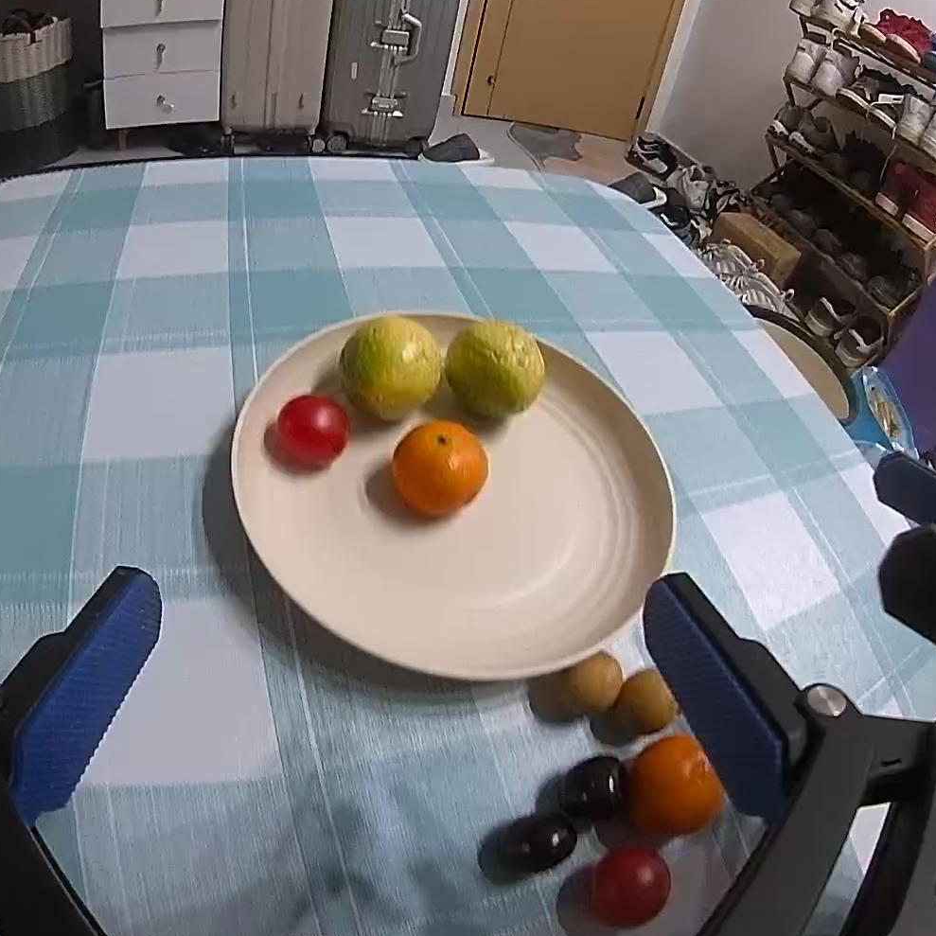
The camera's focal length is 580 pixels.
Judging by the image, which way, down or up, should the cream plate located at (514, 587) go to reach the red tomato located at (309, 424)? Up
Would you say the red tomato located at (309, 424) is narrower than 0.02 m? No
To reach the red tomato located at (309, 424), does the cream plate located at (514, 587) need to go left or right, judging by the image? Left
